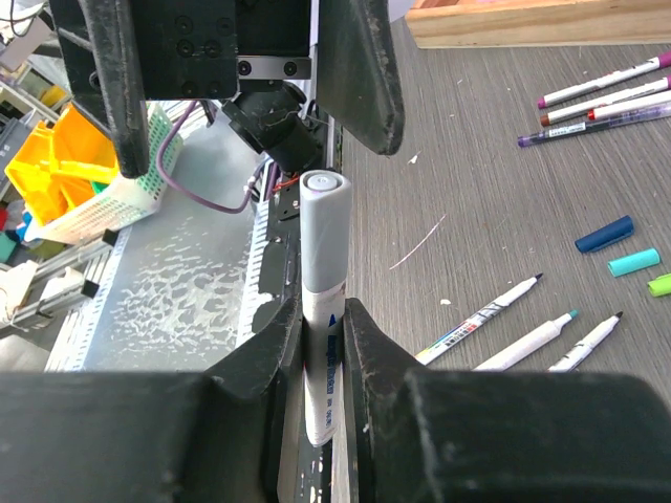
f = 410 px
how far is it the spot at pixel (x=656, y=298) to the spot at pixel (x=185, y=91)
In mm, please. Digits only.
327
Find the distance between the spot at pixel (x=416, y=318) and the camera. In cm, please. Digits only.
38.1
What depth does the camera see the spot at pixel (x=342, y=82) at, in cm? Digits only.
13.5
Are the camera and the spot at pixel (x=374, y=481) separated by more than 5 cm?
yes
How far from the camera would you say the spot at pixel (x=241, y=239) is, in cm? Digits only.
58.6
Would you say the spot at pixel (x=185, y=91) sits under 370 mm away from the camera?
yes
